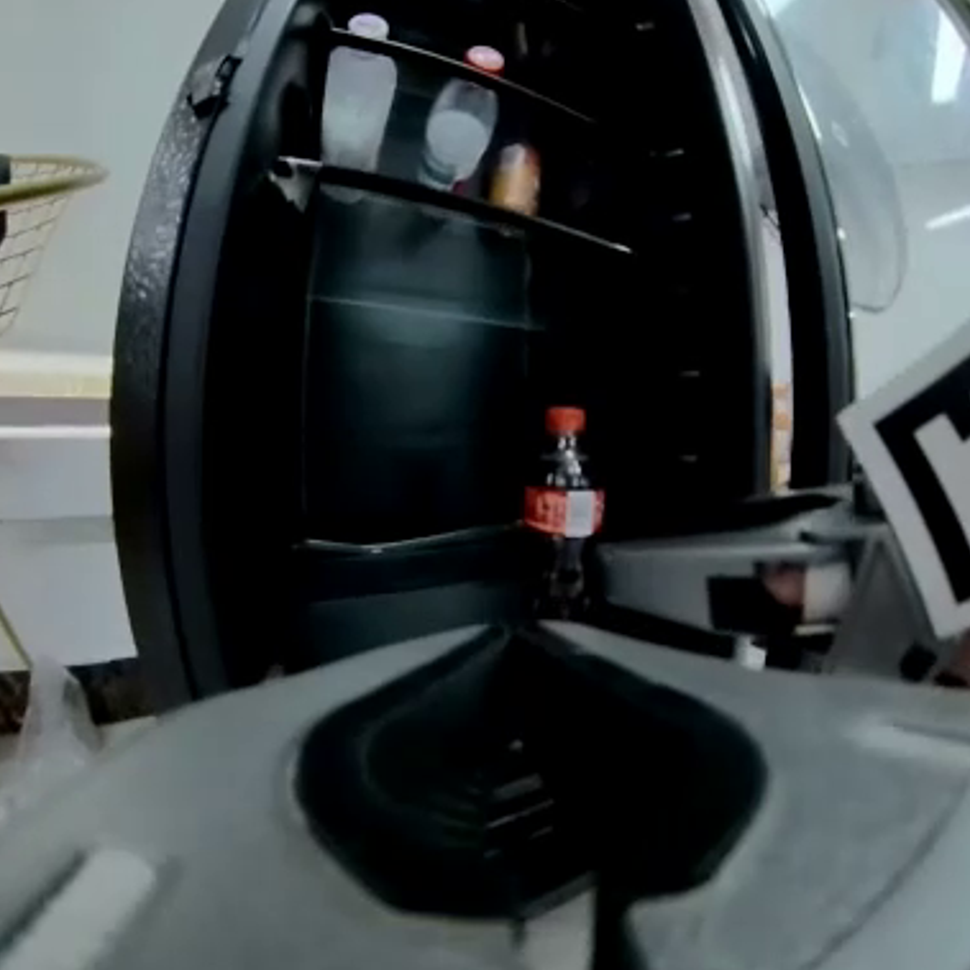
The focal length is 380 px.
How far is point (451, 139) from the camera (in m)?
0.31
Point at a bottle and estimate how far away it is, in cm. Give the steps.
Pixel: (561, 505)
Opposite edges: (525, 511), (600, 511)
Apparent span = 600 − 525 = 75 px
Actual span ≈ 5.2 cm
Depth = focal length × actual span ÷ apparent span = 380 × 5.2 ÷ 75 = 26.3 cm
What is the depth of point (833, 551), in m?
0.09
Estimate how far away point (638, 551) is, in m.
0.15
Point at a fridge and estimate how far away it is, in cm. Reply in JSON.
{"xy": [758, 111], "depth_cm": 21.6}
